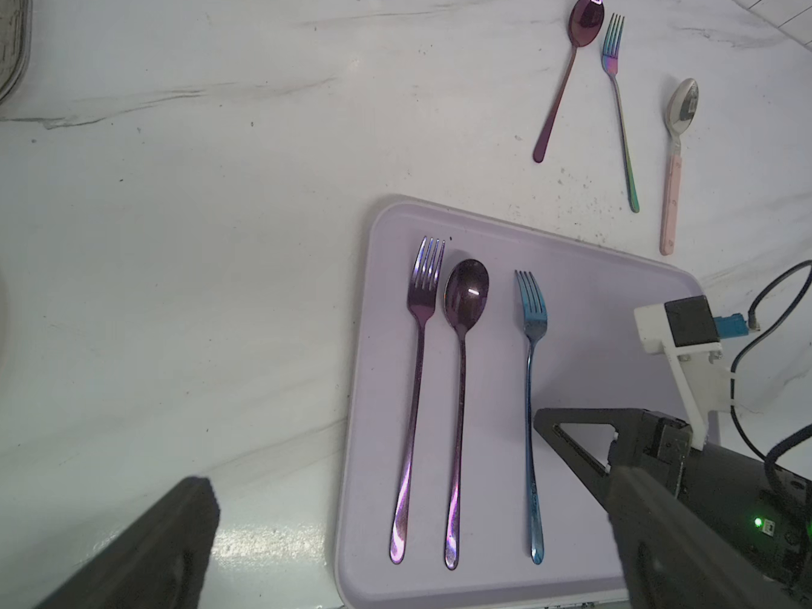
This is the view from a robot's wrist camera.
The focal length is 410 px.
[request] Answer left or right: which side of the hand is the purple spoon at (465, 290) on in the photo? Answer in JSON.
[reply] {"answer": "right"}
[request] Determine whether the gripper fingers lie to the left or right of the purple fork at (424, 278) in image coordinates. Answer in JSON.
[reply] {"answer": "left"}
